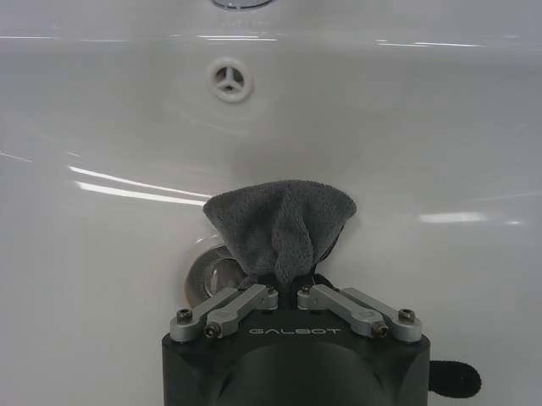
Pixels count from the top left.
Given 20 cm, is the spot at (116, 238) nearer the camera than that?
no
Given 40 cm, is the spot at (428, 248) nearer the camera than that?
yes
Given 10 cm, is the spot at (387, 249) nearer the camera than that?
no
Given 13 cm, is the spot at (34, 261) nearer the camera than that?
no
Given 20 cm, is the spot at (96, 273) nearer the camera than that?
no
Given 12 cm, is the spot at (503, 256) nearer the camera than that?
no
